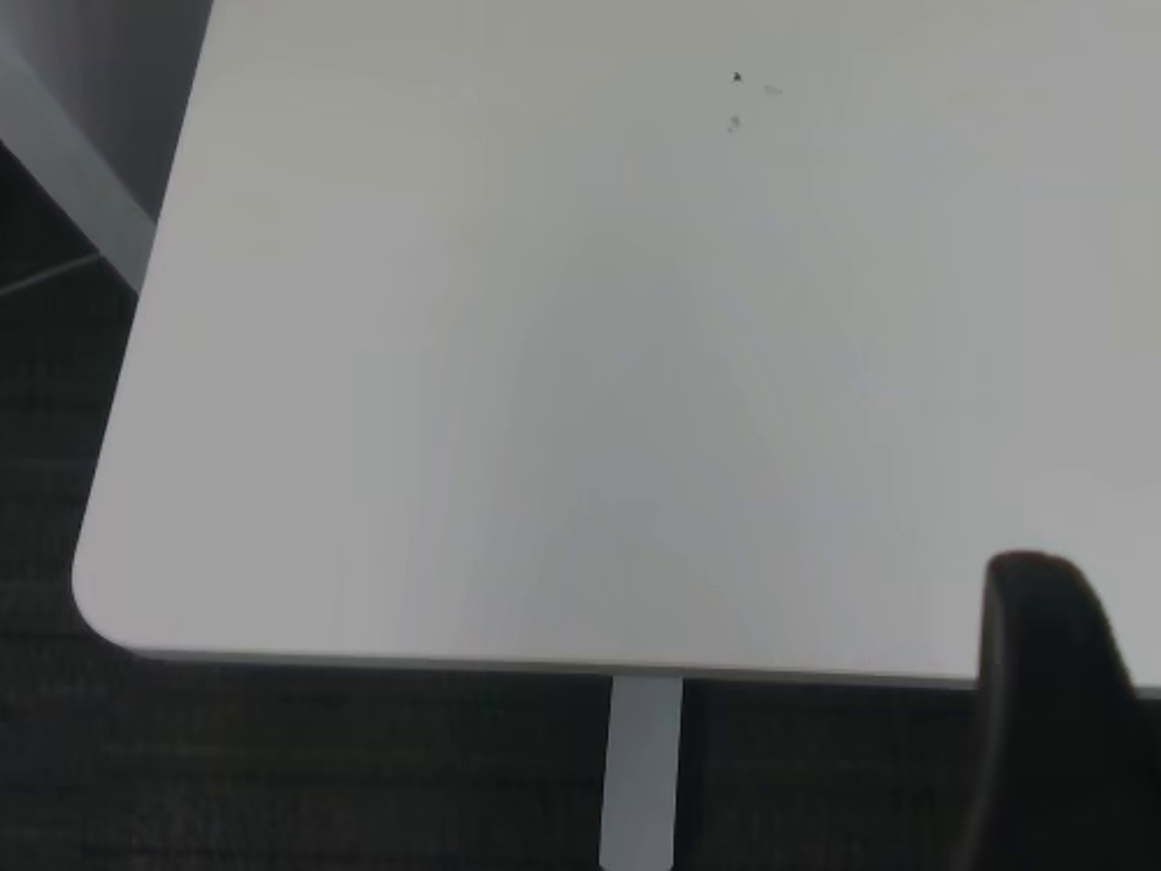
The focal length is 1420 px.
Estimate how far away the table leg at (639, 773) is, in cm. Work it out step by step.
Actual span ≈ 6.3 cm
Opposite edges: (608, 772), (677, 776)
Span in the image = √((677 − 608)² + (776 − 772)²) = 69 px
Depth = focal length × actual span ÷ span in the image = 1420 × 6.3 ÷ 69 = 129.7 cm
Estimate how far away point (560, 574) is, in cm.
48.5
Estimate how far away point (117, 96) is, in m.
0.83
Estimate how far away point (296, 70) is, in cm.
57.7
